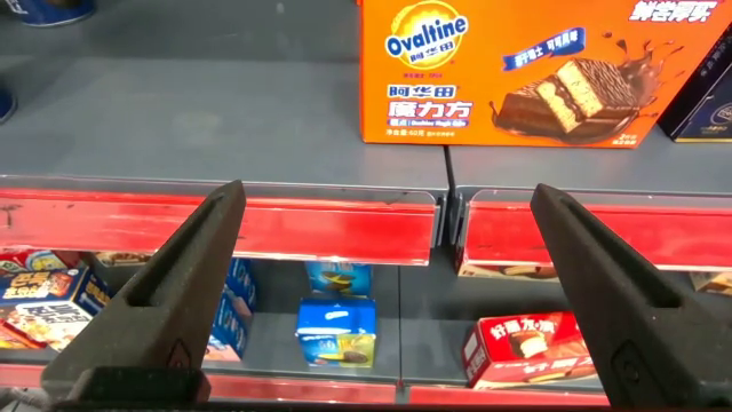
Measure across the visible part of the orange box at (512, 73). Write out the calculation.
Actual span ≈ 18.2 cm
Opposite edges: (361, 73), (690, 73)
Span in pixels = 690 − 361 = 329 px
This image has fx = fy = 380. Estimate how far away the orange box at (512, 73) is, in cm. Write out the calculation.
Depth = focal length × actual span ÷ span in pixels = 380 × 18.2 ÷ 329 = 21.0 cm
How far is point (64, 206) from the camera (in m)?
0.233
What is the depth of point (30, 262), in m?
0.572
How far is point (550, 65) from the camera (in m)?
0.206
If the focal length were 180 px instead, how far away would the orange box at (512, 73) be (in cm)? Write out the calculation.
Depth = focal length × actual span ÷ span in pixels = 180 × 18.2 ÷ 329 = 10.0 cm
